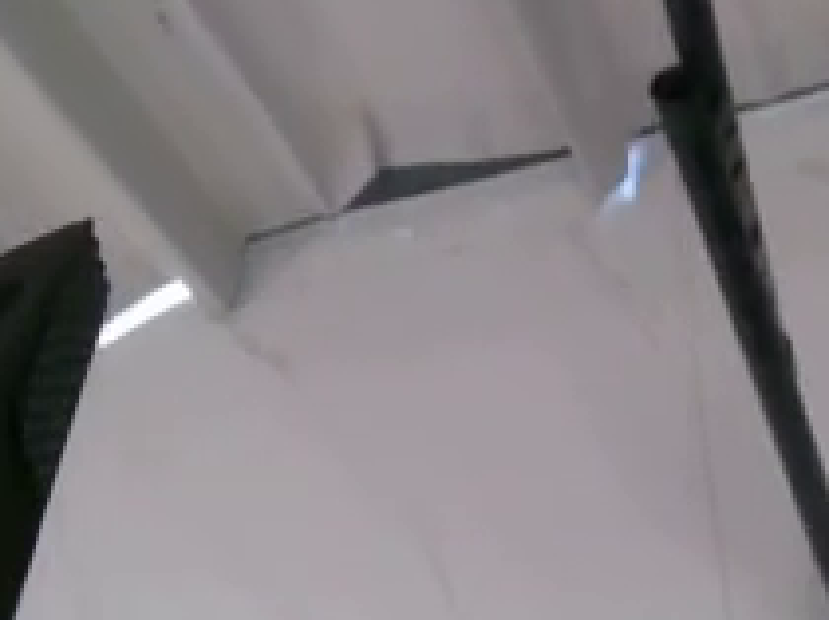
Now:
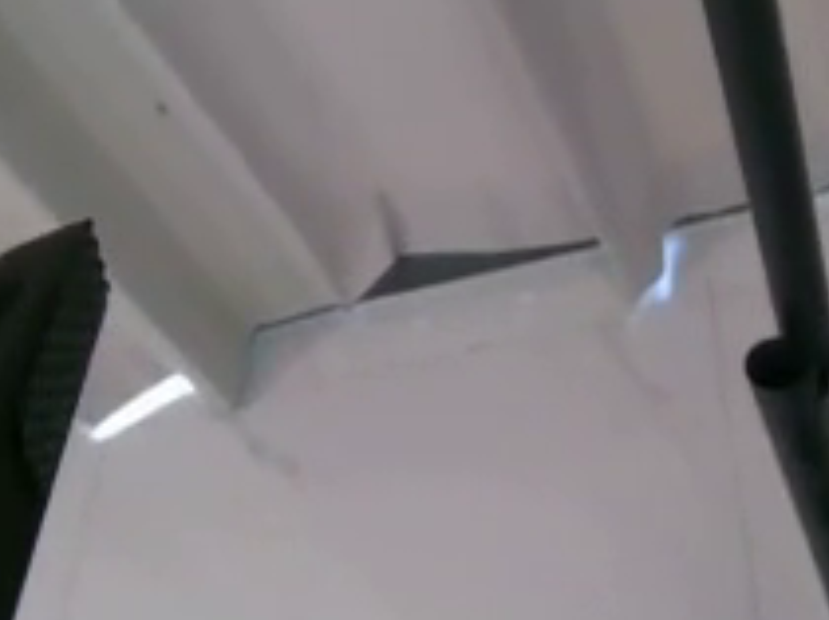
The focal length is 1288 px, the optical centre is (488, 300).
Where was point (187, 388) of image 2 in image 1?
[185, 294]
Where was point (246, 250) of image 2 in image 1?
[240, 162]
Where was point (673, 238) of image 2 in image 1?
[636, 146]
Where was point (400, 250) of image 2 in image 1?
[382, 162]
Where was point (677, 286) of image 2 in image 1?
[639, 189]
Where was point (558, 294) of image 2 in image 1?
[530, 200]
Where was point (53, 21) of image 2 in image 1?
out of view
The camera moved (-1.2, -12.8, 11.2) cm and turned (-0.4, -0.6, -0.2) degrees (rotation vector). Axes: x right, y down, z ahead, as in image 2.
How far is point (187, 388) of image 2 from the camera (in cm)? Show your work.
In image 1: (185, 294)
Lens distortion: small
Corrected for the turn = (185, 294) rotated by (0.4, 0.6, 0.2) degrees = (199, 284)
Parallax in y = 284 - 388 = -104 px
Pixels from centre = 284 - 300 = -16 px
Depth = (focal length × move down - pixels from centre × move ahead) / parallax = (1288 × (-12.8) - (-16) × 11.2) / (-104) = (-16486.4 - (-179.2)) / (-104) = -16307.2 / (-104) = 156.8 cm
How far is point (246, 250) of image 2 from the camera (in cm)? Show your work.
In image 1: (240, 162)
Lens distortion: small
Corrected for the turn = (240, 162) rotated by (0.4, 0.6, 0.2) degrees = (254, 152)
Parallax in y = 152 - 250 = -98 px
Pixels from centre = 152 - 300 = -148 px
Depth = (focal length × move down - pixels from centre × move ahead) / parallax = (1288 × (-12.8) - (-148) × 11.2) / (-98) = (-16486.4 - (-1657.6)) / (-98) = -14828.8 / (-98) = 151.3 cm
